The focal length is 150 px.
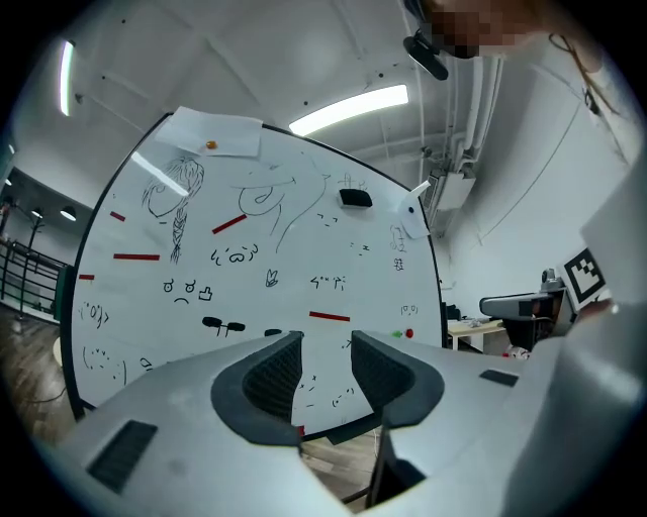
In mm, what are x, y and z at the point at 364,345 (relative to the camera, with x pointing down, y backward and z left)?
(61, -94, -27)

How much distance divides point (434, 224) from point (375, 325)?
4532 millimetres

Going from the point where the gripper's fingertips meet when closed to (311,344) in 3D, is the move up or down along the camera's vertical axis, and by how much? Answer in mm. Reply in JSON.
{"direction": "down", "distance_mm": 134}

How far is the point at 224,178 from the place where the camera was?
1.019 feet

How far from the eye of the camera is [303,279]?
1.097 feet

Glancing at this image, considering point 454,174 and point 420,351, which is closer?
point 420,351

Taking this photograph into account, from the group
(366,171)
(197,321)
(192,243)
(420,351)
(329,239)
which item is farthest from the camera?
(366,171)

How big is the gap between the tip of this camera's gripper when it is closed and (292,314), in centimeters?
21.7

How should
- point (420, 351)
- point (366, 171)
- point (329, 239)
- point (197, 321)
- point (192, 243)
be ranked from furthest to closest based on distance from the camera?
point (366, 171)
point (329, 239)
point (192, 243)
point (197, 321)
point (420, 351)

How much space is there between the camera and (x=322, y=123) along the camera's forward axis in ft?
3.99

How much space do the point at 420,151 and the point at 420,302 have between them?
78.97 inches

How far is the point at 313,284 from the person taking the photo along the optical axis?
0.34 meters

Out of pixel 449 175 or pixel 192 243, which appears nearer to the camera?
pixel 192 243

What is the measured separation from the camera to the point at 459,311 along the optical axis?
3.05 m

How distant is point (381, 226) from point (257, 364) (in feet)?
1.71

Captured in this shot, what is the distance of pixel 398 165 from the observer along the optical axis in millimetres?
2279

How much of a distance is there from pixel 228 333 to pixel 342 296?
258mm

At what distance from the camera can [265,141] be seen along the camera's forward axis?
391 mm

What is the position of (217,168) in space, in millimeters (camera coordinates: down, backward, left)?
(-228, -307, 274)

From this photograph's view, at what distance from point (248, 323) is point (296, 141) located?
1.838 feet

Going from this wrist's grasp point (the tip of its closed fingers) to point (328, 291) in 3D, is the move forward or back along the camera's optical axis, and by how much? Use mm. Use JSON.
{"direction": "forward", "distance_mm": 242}

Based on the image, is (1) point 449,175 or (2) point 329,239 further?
(1) point 449,175

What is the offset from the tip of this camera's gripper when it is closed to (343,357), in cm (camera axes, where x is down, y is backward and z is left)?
(18.3, -21.0, -3.3)

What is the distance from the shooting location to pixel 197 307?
0.743 feet

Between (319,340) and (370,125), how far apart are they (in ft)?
8.51

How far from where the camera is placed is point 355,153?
2136 mm

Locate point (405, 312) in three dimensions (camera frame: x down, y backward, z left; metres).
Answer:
(0.179, -0.446, -0.260)
